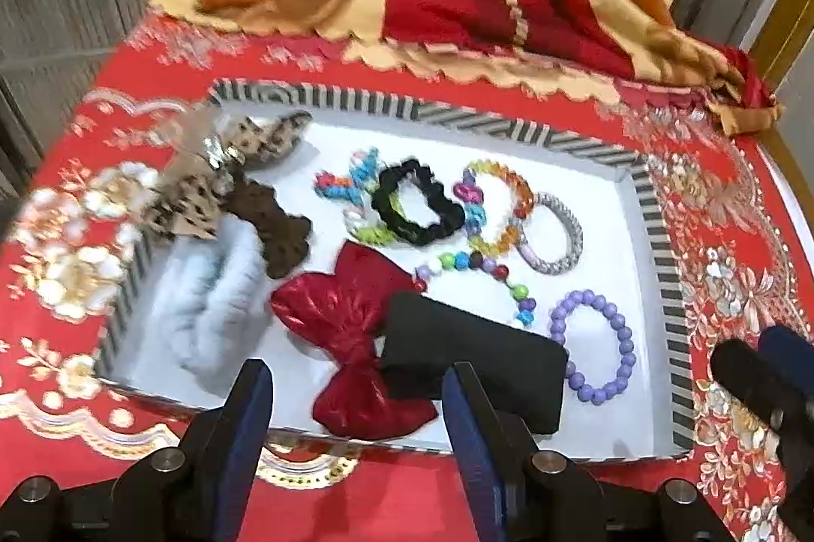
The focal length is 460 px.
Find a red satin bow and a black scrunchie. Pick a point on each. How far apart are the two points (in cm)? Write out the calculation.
Red satin bow: pixel (337, 311), depth ~ 24.0 cm
Black scrunchie: pixel (391, 175), depth ~ 29.6 cm
Offset in the image plane ~ 8.8 cm
Depth offset = 29.6 - 24.0 = 5.6 cm
Straight-line distance = sqrt(offset in the image plane**2 + depth offset**2) = sqrt(8.8**2 + 5.6**2) = 10.4 cm
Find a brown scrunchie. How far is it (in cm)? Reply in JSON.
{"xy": [283, 233], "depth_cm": 26.7}
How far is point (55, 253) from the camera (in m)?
0.273
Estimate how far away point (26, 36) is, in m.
0.701
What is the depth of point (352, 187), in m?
0.298
